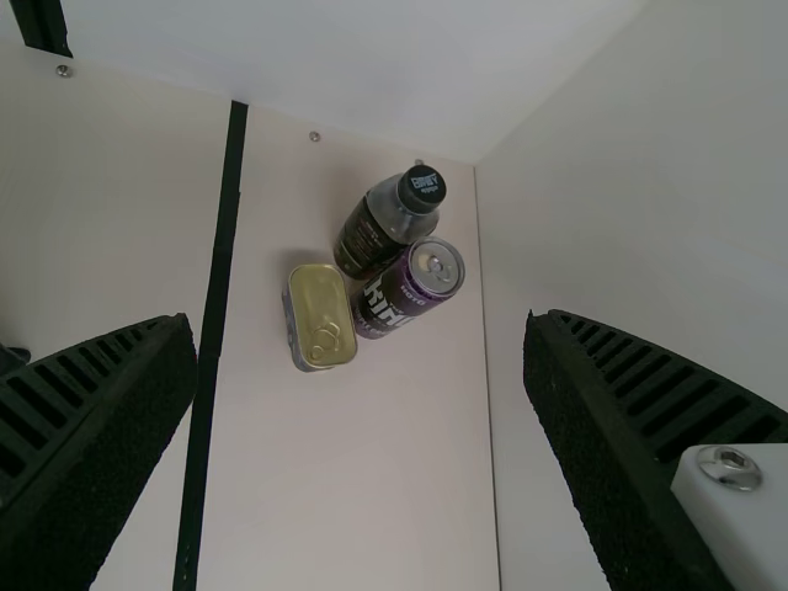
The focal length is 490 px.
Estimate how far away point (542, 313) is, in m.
0.503
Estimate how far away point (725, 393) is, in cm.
7.5
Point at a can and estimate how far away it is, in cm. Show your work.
Pixel: (427, 273)
Edge pixels: (387, 268), (424, 312)
Size in pixels = √((424 - 387)² + (312 - 268)²) = 57 px
Real size ≈ 5.0 cm
Distance from the camera = focal length × real size / size in pixels = 490 × 5.0 / 57 = 43.0 cm
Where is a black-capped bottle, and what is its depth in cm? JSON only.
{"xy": [395, 214], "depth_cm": 42.8}
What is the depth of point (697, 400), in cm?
7.6
